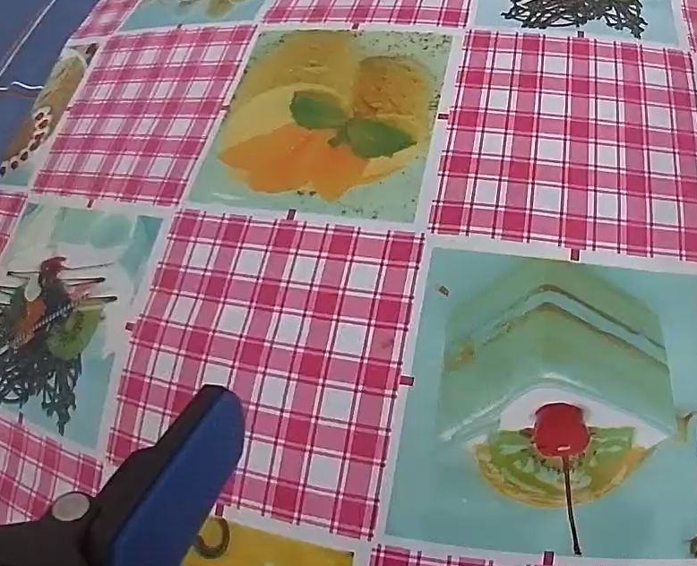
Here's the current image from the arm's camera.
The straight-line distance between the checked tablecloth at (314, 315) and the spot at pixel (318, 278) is 0.016 metres.
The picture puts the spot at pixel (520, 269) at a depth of 0.211 metres.
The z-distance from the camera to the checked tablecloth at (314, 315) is 0.224 metres.
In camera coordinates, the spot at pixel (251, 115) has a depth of 0.276 metres.
